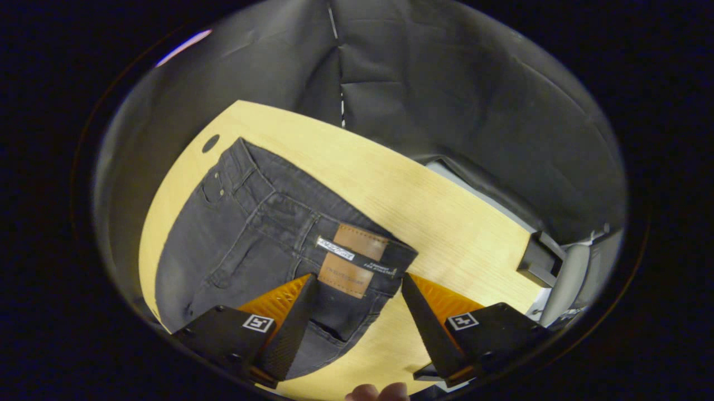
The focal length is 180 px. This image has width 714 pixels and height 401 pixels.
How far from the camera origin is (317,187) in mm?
187

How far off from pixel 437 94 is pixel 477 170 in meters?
0.575

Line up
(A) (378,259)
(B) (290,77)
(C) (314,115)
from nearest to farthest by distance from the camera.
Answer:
(A) (378,259), (B) (290,77), (C) (314,115)

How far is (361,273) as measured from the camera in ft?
0.464

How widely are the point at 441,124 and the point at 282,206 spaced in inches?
31.45

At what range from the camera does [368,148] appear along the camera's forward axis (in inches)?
8.30

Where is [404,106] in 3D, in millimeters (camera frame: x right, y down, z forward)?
(200, -484, 653)

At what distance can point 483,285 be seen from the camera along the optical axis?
13.3 centimetres

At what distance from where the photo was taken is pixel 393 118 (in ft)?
2.414

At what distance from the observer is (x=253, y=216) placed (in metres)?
0.178

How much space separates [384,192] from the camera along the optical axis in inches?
7.28

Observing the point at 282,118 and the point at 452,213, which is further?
the point at 282,118

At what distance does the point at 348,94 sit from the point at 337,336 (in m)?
0.853

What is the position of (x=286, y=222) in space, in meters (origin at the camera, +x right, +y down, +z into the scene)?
(-0.074, 0.021, 0.173)

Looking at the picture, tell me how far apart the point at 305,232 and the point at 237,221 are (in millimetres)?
93

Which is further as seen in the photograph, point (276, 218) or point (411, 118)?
point (411, 118)

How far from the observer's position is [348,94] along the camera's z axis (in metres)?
0.638

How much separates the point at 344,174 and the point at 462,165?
962 millimetres

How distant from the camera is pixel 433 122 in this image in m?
0.691

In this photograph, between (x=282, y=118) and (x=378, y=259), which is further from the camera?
(x=282, y=118)

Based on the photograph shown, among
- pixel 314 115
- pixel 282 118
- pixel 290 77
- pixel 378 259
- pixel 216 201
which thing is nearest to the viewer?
pixel 378 259

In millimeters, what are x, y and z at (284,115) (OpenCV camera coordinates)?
(-131, -182, 264)

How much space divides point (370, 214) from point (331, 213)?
0.127 ft
